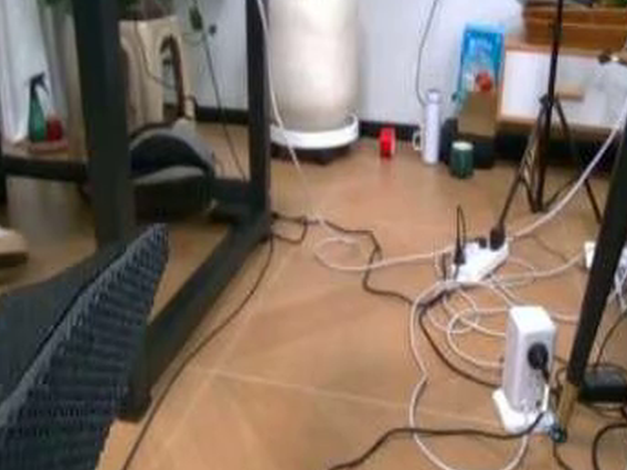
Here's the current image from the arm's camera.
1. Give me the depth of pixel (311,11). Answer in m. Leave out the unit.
2.13
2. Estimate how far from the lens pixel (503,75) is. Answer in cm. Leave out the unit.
213
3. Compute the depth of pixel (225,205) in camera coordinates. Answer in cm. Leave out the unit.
172
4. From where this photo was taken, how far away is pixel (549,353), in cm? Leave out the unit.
101
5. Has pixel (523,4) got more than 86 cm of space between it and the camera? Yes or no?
Yes
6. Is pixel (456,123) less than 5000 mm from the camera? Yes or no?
Yes
